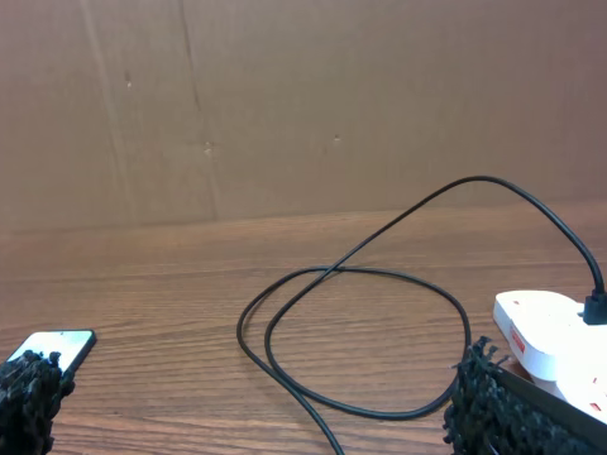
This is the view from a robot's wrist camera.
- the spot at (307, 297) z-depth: 17.5 inches.
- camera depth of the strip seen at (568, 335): 11.4 inches.
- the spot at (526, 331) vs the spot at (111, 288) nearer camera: The spot at (526, 331).
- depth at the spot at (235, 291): 18.4 inches.
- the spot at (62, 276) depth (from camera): 20.8 inches.
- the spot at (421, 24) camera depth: 20.8 inches.
